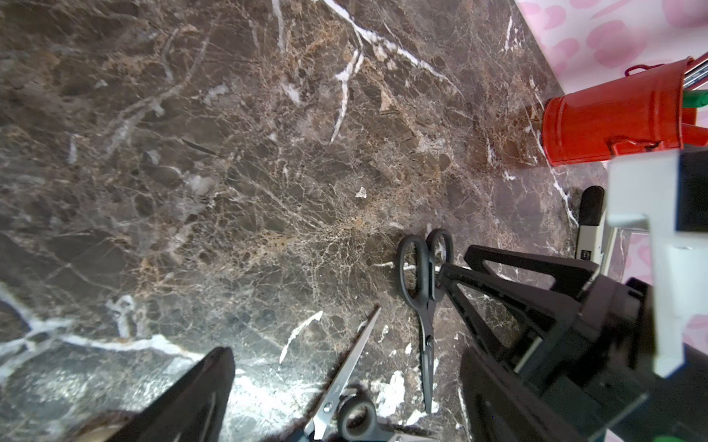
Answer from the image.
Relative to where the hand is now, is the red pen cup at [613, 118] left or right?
For the red pen cup at [613, 118], it's right.

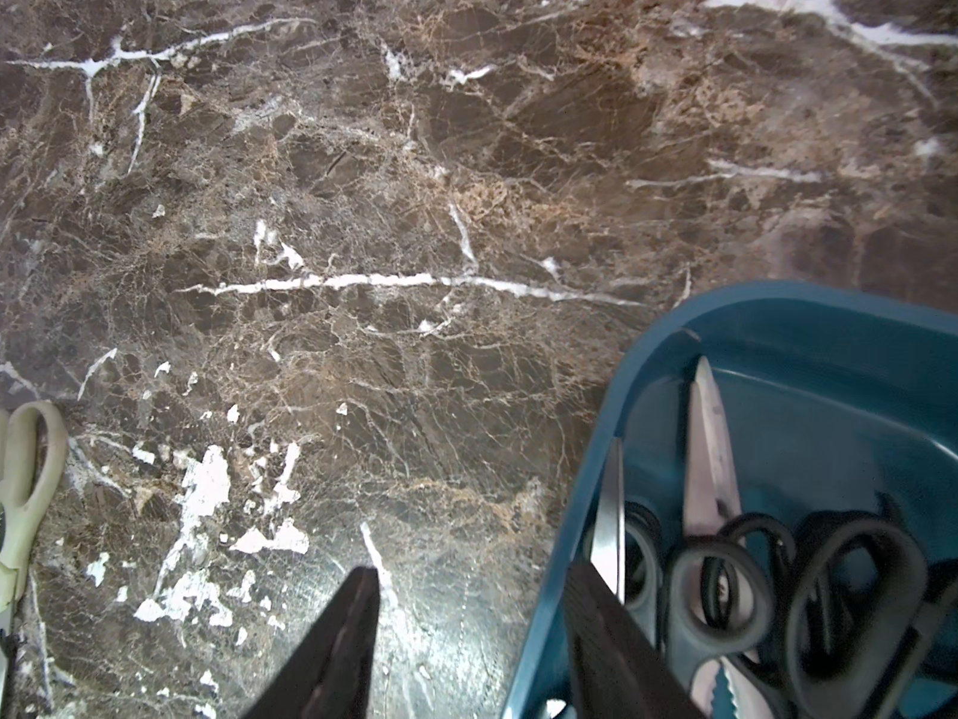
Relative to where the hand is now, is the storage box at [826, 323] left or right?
For the storage box at [826, 323], it's right.

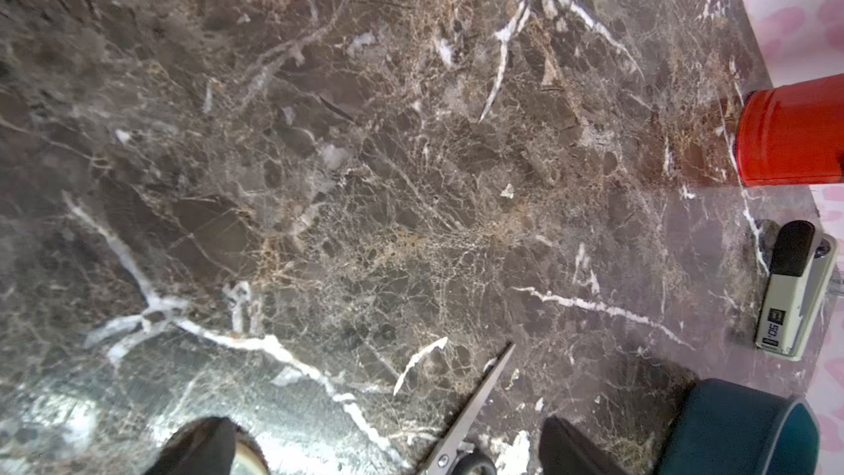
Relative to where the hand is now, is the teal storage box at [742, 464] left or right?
For the teal storage box at [742, 464], it's right.

